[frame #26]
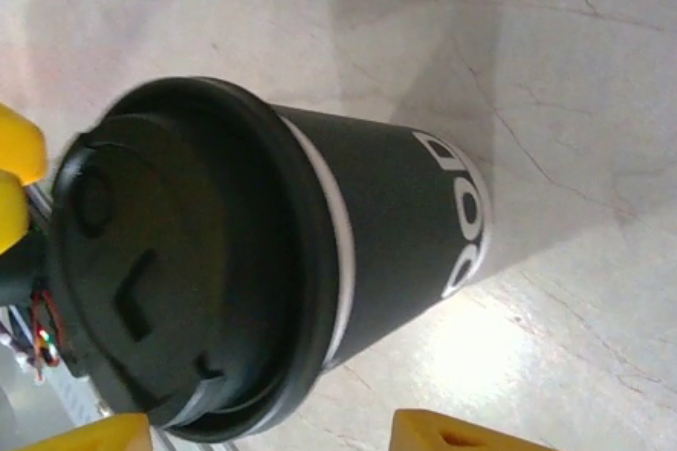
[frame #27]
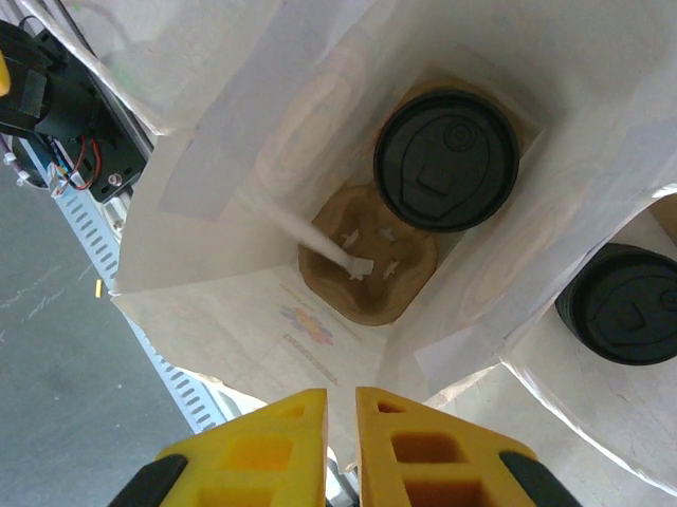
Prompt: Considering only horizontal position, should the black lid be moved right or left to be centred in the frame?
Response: left

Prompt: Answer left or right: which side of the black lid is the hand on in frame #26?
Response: right

